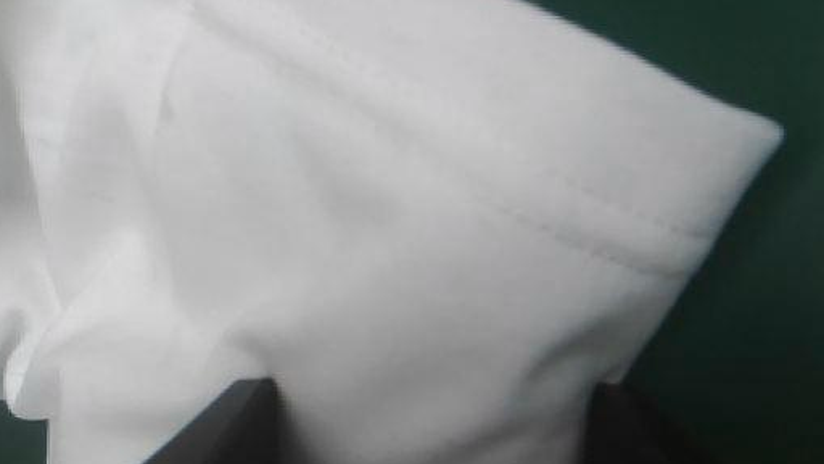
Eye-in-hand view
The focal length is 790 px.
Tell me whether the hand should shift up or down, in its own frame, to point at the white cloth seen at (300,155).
up
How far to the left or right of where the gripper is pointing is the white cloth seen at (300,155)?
2.0 centimetres to the left
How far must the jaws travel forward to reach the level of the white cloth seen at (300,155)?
about 1.5 centimetres
